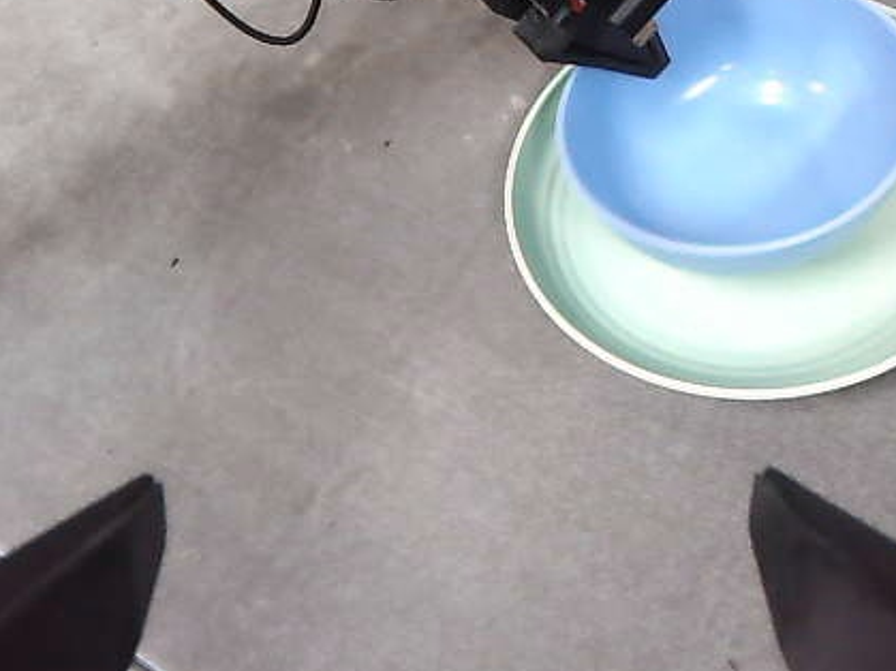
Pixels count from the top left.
(1) Is the separation between the bowl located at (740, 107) and the tool tip below 0.6 m? Return a boolean.
Solution: True
(2) Tool tip moves 0.52 m along its heading. Still short of the plate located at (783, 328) afterwards? Return a boolean.
Solution: False
(3) For alignment with the plate, is a rightward move of the end effector required? Return a boolean.
Solution: True
